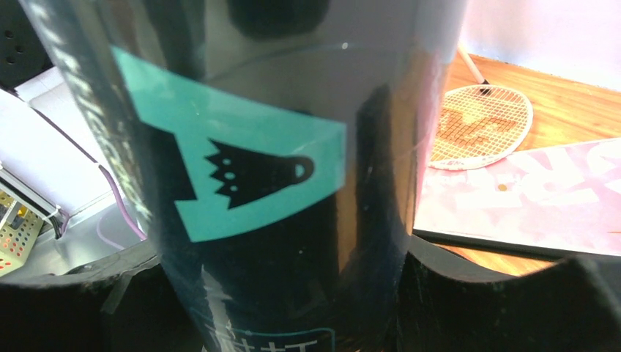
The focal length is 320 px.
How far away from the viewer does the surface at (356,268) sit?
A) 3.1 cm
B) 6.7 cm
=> B)
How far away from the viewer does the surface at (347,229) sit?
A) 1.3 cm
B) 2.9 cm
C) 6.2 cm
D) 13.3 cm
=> C)
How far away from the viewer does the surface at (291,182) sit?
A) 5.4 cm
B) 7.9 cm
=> A)
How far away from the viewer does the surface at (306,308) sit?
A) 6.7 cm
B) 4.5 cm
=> A)
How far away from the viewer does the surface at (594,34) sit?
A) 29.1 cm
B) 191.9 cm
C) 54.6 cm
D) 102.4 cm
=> C)
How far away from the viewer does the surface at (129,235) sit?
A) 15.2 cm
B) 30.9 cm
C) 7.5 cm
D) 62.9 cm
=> D)
